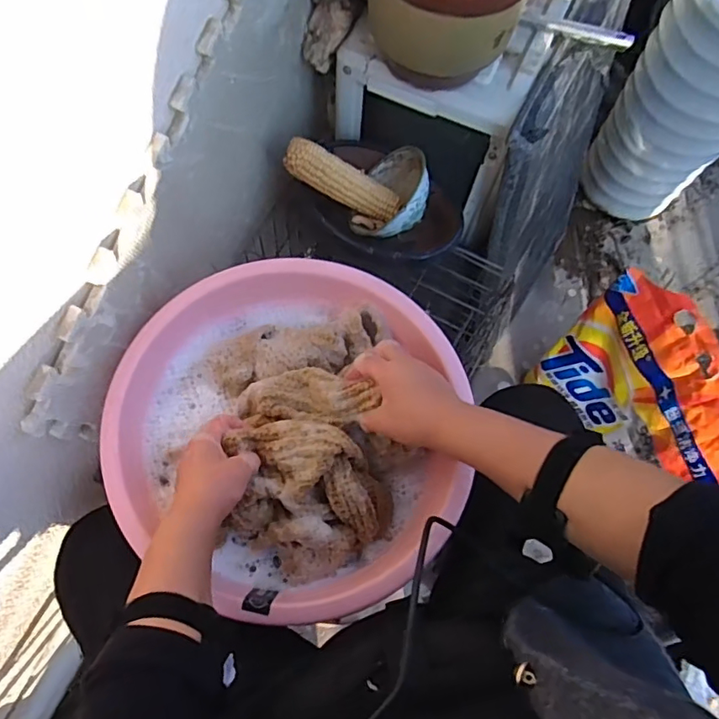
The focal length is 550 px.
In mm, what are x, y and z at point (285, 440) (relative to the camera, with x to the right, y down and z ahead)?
(-73, 80, 515)

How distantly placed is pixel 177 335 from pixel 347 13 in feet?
1.436

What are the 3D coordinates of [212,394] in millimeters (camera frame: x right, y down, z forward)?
(-160, 42, 582)

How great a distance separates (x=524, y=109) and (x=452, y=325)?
403 mm

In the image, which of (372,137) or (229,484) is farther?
(372,137)

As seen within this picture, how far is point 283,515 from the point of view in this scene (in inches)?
20.65

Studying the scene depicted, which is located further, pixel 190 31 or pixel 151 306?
pixel 151 306

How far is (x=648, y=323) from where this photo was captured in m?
0.829

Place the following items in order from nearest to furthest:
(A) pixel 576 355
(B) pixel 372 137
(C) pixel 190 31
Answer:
(C) pixel 190 31, (B) pixel 372 137, (A) pixel 576 355

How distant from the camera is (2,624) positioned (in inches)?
23.60

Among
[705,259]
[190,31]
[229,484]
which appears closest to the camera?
[229,484]

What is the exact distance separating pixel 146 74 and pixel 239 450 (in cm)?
33.4

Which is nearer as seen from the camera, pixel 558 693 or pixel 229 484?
pixel 558 693

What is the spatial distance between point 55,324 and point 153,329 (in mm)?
97

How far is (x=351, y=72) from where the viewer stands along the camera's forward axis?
0.706 meters

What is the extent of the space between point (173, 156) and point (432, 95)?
315mm

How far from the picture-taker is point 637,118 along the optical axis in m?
1.118

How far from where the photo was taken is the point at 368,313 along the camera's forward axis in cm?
59.7

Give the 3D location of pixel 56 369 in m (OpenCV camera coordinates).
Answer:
(-0.281, 0.012, 0.495)

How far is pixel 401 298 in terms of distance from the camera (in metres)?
0.574

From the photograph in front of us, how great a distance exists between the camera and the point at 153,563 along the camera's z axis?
0.387 m

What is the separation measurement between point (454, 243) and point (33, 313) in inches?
19.86

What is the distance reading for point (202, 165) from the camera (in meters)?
0.601
